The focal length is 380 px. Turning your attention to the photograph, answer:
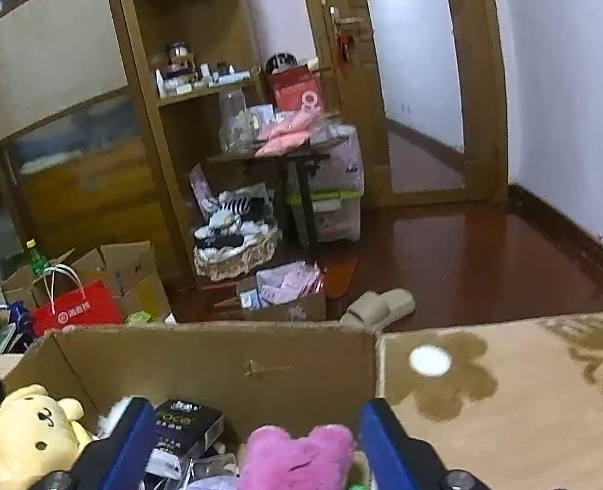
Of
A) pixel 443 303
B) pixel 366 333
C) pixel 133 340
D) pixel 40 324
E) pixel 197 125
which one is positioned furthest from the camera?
pixel 197 125

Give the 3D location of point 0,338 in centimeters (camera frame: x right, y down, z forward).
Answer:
(-76.0, 20.9, 73.8)

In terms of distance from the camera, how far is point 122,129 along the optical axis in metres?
1.220

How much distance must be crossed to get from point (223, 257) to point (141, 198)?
0.419m

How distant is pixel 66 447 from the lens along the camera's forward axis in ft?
0.512

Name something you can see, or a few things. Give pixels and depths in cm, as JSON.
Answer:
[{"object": "black tissue pack", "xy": [186, 428], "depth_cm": 20.8}, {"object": "yellow plush", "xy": [36, 434], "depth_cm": 15.2}, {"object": "cardboard box", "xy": [211, 359], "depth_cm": 22.2}, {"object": "blanket", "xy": [572, 453], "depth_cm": 18.8}]

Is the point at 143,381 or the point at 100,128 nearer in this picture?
the point at 143,381

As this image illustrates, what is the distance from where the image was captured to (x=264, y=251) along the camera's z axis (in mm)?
1249

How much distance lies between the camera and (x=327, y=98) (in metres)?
1.673

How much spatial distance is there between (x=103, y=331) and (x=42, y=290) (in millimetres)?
945

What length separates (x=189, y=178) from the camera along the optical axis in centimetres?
130.8

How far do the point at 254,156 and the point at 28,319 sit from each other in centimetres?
78.9

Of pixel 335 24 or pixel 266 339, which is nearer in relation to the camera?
pixel 266 339

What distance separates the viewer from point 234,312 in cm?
116.2

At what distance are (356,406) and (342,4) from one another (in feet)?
5.797

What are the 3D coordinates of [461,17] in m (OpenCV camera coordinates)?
(0.783, -1.115, 1.502)

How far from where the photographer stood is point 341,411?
218 mm

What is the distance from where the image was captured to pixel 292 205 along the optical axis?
149.7 cm
